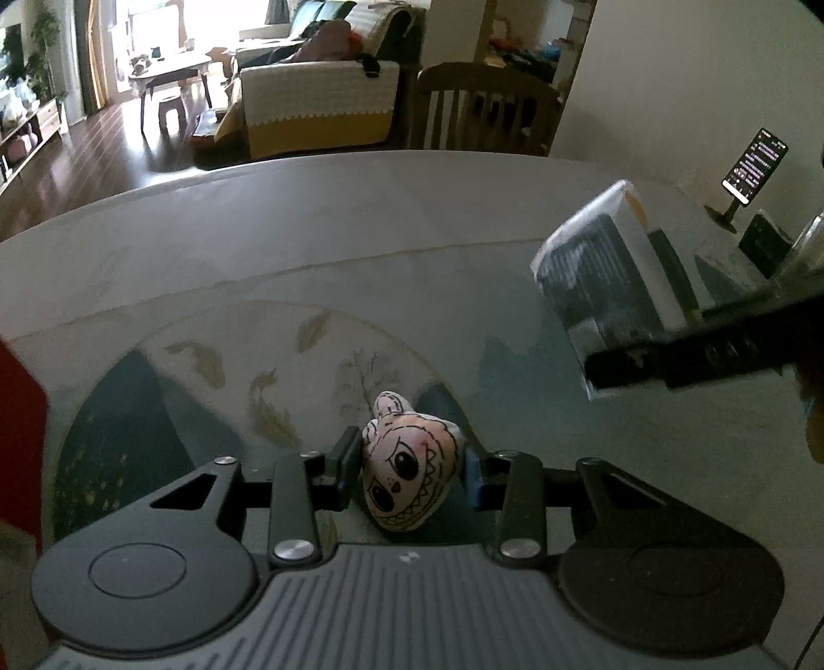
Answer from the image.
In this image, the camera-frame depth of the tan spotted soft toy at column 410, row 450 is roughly 13.0 cm.
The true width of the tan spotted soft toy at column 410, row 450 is 3.5 cm.
